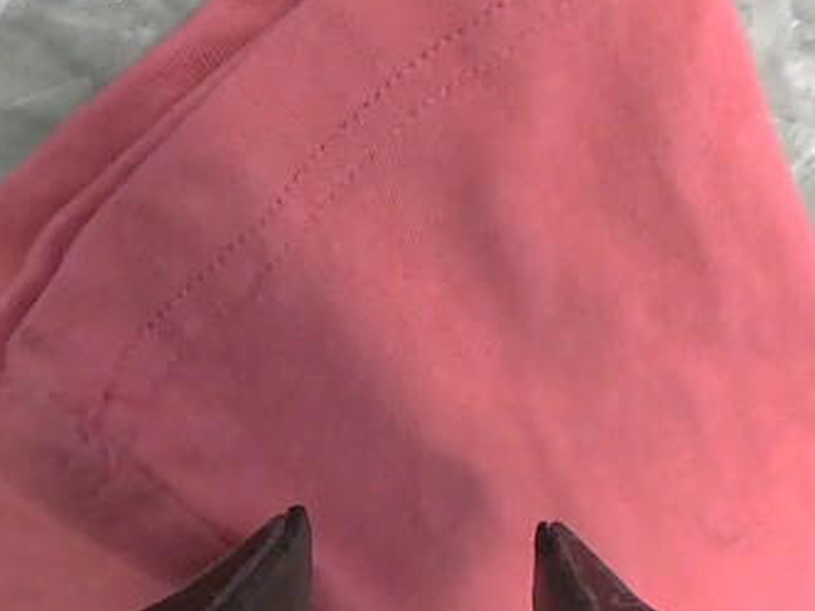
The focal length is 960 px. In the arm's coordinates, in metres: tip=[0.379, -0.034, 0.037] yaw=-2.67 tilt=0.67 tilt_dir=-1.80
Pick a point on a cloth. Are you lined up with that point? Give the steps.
Cloth: at (430, 249)
Spot straight below the gripper: (363, 479)
Offset right in the image: about 0.011 m
Offset up in the image: about 0.041 m
Image right, in the arm's axes = (cos(yaw), sin(yaw)) = (cos(-2.67), sin(-2.67)) = (-0.891, -0.454)
Image up, in the arm's axes = (-sin(yaw), cos(yaw)) = (0.454, -0.891)
Move = offset right * image right + offset up * image up = 0.011 * (-0.891, -0.454) + 0.041 * (0.454, -0.891) = (0.009, -0.042) m
Target = tip + move = (0.379, -0.034) + (0.009, -0.042) = (0.388, -0.076) m
Length of the move = sqrt(0.009^2 + (-0.042)^2) = 0.043 m
Lined up (within 0.02 m)? 0.043 >= 0.02, so no
